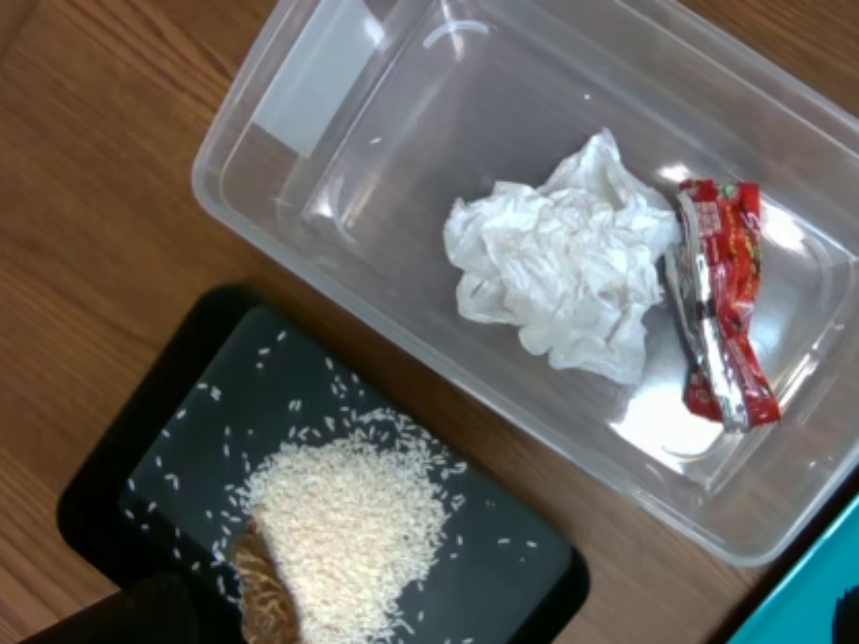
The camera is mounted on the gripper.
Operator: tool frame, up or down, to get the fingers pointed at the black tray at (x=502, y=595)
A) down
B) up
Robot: A
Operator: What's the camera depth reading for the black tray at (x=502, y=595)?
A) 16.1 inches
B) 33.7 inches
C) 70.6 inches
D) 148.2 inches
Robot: A
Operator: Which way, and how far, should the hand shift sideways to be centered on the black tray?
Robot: 0.4 inches left.
